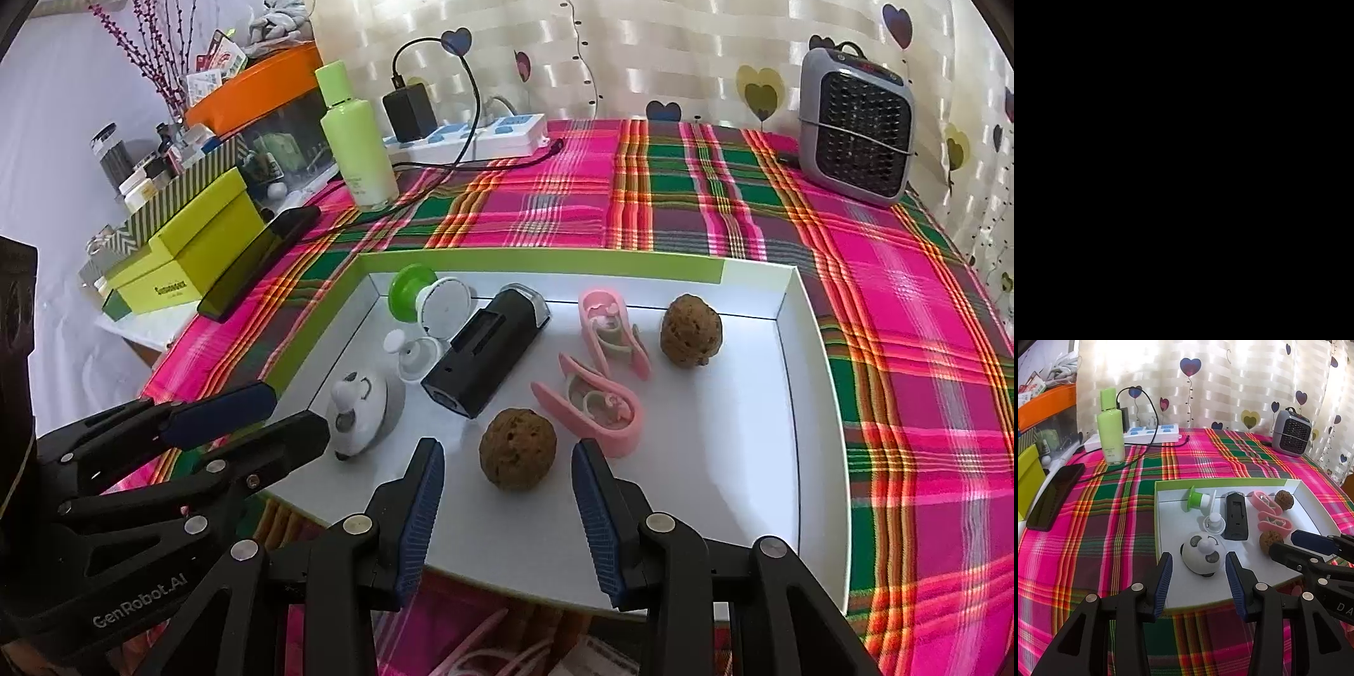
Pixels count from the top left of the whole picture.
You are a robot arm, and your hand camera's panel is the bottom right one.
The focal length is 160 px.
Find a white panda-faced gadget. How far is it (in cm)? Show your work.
Pixel: (1202, 556)
Opposite edges: (1183, 543), (1220, 564)
Size in the image = √((1220 - 1183)² + (564 - 543)²) = 43 px
Physical size ≈ 4.2 cm
Depth = focal length · physical size / size in the image = 160 · 4.2 / 43 = 15.6 cm
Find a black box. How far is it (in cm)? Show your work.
Pixel: (1235, 516)
Opposite edges: (1225, 514), (1247, 517)
Size in the image = √((1247 - 1225)² + (517 - 514)²) = 22 px
Physical size ≈ 2.6 cm
Depth = focal length · physical size / size in the image = 160 · 2.6 / 22 = 18.9 cm
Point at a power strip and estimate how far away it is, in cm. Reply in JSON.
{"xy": [1167, 434], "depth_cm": 33.7}
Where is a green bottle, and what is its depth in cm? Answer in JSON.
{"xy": [1110, 428], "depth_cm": 21.7}
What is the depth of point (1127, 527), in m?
0.18
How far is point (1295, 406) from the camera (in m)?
0.45
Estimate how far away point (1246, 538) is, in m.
0.17
